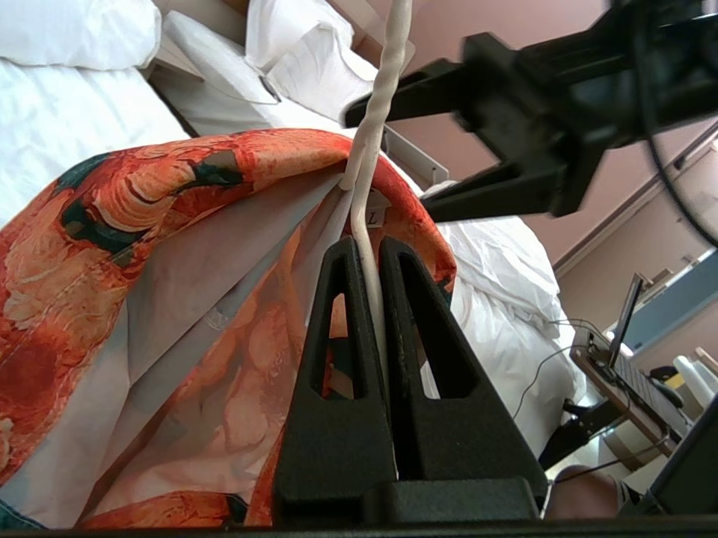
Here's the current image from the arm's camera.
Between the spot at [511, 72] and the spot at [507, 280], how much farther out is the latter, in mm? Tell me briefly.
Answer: Roughly 1254mm farther from the camera.
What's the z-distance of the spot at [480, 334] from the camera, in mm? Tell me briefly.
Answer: Estimated at 1340mm.
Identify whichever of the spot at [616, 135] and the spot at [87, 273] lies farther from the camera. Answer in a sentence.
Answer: The spot at [616, 135] sits farther back.
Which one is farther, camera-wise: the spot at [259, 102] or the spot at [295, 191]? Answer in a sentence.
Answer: My answer is the spot at [259, 102].
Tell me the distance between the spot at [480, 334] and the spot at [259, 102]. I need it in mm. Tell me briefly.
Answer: roughly 1012mm
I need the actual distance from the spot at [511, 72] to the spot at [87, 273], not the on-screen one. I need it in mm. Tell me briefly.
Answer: roughly 217mm
